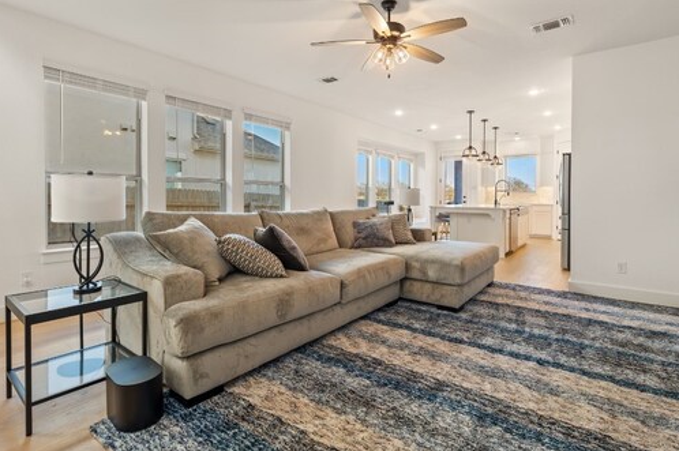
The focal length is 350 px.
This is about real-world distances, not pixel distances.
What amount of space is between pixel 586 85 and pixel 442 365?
365cm

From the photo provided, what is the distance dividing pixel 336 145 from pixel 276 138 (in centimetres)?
133

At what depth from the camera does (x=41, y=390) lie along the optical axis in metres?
1.95

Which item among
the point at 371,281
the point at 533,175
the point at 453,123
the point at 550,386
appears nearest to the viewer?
the point at 550,386

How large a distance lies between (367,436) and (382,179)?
24.4 ft

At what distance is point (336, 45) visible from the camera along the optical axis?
3.70 m

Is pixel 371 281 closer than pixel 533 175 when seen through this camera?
Yes

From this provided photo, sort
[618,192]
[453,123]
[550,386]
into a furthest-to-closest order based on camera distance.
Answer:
[453,123] > [618,192] > [550,386]

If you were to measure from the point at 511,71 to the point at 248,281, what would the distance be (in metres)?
4.11

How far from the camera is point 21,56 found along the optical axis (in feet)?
10.7

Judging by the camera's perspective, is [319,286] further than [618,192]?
No

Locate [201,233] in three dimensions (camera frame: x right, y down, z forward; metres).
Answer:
(-0.97, 0.05, 2.60)

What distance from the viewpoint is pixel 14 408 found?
2.04m

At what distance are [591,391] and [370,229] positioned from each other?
99.7 inches

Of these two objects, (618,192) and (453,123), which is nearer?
(618,192)

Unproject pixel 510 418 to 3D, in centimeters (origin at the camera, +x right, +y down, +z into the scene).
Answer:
(85, 95, 177)

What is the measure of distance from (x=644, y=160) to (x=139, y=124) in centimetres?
561

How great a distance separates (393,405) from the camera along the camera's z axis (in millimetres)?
1913

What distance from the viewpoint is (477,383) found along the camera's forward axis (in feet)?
6.89

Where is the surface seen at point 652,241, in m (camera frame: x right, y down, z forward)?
(3.35, 0.17, 3.57)

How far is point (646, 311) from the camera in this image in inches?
131

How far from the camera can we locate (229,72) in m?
4.70

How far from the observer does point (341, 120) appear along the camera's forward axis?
6.75 m
